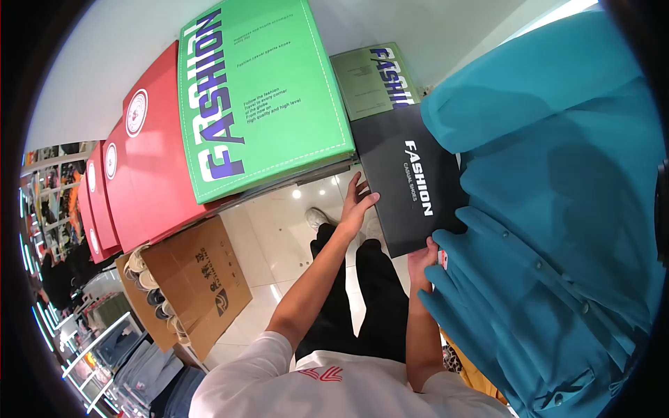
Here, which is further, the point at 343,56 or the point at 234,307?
the point at 234,307

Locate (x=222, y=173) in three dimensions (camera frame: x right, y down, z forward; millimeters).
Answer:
(-147, -46, 221)

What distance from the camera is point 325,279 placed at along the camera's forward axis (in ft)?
1.418

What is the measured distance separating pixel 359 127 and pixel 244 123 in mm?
276

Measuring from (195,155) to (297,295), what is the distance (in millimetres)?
310

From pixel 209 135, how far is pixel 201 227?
1.140 metres

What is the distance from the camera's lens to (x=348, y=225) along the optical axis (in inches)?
18.17

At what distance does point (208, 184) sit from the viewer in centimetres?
22.5

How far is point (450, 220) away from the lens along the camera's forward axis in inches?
18.19

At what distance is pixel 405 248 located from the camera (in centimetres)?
48.6

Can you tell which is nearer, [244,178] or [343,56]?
[244,178]

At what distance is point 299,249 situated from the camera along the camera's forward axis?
1.316 m

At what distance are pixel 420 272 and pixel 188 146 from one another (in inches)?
21.38

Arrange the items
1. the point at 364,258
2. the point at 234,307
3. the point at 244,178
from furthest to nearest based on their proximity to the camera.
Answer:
the point at 234,307 > the point at 364,258 > the point at 244,178

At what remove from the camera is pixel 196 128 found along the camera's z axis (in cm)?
21.1

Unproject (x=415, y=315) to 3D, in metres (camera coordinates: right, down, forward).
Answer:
(0.161, 0.242, 0.440)

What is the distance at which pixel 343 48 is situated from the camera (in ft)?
1.628

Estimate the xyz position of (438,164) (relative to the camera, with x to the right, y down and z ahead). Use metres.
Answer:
(0.205, -0.105, 0.434)

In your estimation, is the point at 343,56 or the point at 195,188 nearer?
the point at 195,188

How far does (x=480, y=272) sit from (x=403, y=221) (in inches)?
8.65

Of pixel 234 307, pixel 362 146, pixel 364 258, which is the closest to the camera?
pixel 362 146

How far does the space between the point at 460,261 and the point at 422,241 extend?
0.456ft

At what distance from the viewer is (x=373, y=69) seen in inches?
19.87
